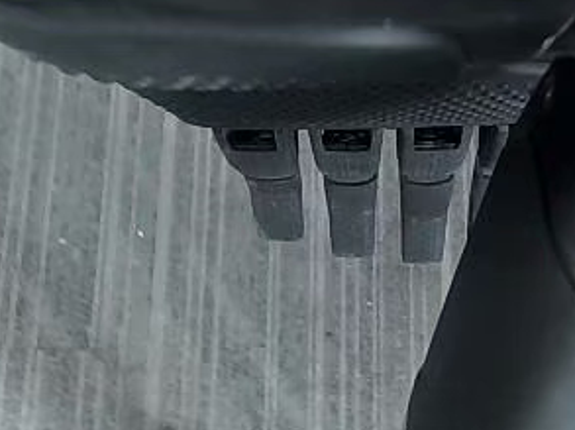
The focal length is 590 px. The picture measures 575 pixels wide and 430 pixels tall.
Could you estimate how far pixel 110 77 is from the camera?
0.072 metres

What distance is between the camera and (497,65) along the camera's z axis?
6.3 centimetres

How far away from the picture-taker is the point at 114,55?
0.066 metres

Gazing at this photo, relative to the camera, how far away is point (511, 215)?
0.205ft

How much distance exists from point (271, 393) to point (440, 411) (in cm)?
49.5

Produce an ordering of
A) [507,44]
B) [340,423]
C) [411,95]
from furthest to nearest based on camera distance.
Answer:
1. [340,423]
2. [411,95]
3. [507,44]

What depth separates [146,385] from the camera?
1.785 ft

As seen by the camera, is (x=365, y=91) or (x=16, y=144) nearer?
(x=365, y=91)

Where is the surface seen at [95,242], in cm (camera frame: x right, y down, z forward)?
(-16.6, 2.5, 56.4)

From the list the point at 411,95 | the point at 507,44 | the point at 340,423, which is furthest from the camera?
the point at 340,423

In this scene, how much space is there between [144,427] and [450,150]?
0.481 meters

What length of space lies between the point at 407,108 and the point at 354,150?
0.044 metres

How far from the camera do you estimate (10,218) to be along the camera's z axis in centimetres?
55.9

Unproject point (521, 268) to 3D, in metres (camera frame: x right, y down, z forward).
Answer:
(0.025, 0.006, 0.061)

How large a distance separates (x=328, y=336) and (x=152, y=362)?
0.158m

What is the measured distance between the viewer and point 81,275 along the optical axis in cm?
55.7

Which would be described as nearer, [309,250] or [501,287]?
[501,287]

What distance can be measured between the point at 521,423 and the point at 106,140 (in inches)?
22.07

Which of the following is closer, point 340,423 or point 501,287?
point 501,287

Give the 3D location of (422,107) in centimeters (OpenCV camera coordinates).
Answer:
(2.0, -1.6, 8.9)

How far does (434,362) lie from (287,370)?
49.3cm

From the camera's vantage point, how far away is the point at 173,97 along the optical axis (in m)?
0.088

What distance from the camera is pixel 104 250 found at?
1.849 feet
